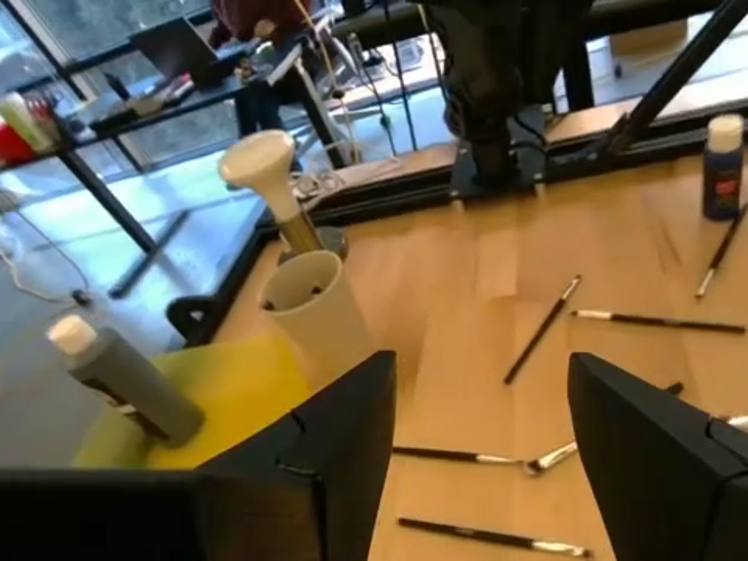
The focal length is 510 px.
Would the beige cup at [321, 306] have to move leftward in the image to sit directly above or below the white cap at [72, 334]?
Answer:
Yes
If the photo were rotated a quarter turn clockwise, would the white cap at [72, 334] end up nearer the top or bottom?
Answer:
Top
